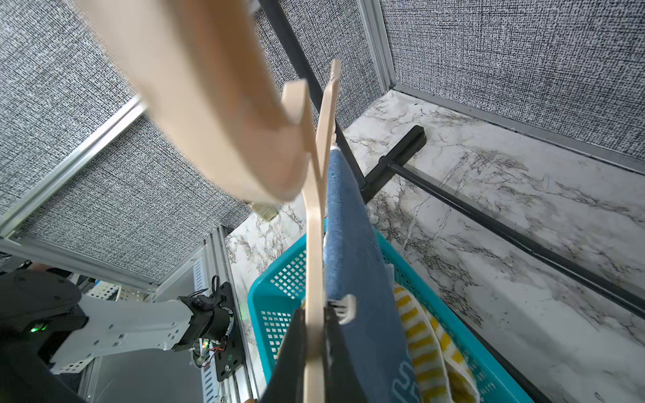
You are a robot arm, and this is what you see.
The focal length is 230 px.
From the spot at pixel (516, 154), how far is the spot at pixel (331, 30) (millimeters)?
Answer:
around 526 mm
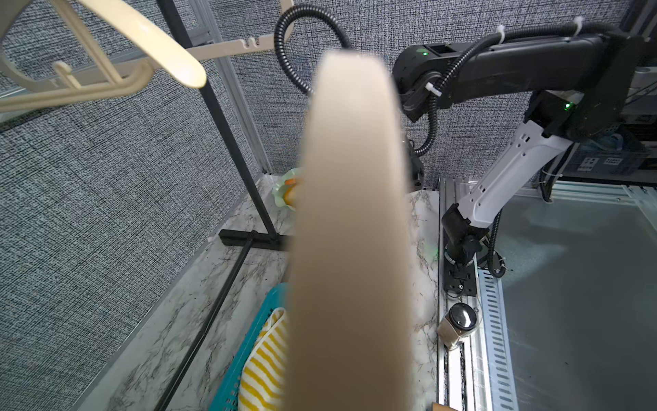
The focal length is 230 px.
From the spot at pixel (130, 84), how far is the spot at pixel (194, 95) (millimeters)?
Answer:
around 595 mm
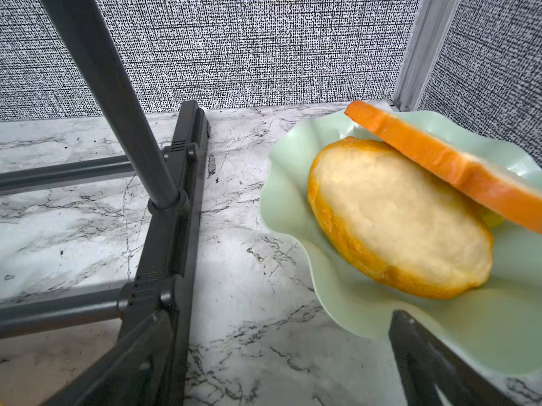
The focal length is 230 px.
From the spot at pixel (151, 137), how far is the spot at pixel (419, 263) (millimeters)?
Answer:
around 195 mm
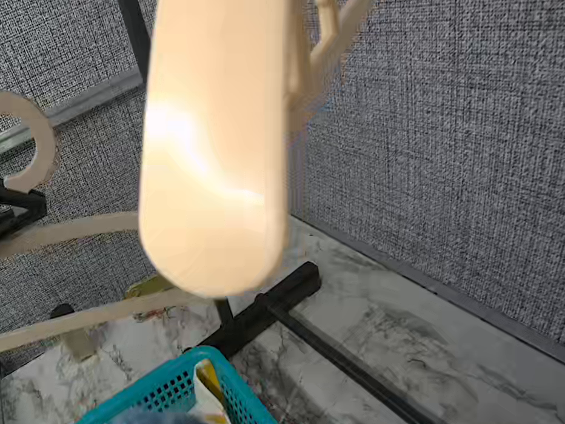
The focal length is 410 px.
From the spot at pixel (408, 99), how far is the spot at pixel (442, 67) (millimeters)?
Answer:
around 67 mm
